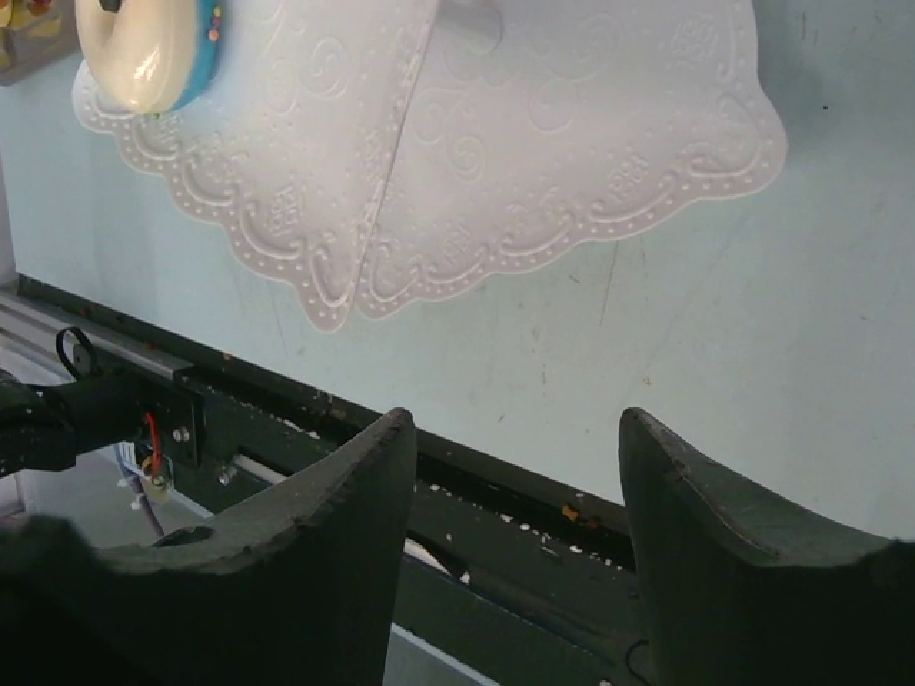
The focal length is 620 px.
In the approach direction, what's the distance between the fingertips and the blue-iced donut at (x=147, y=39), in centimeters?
I'd say 13.1 cm.
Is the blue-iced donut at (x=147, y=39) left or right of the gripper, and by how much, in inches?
Estimate: 4.9 in to the left.
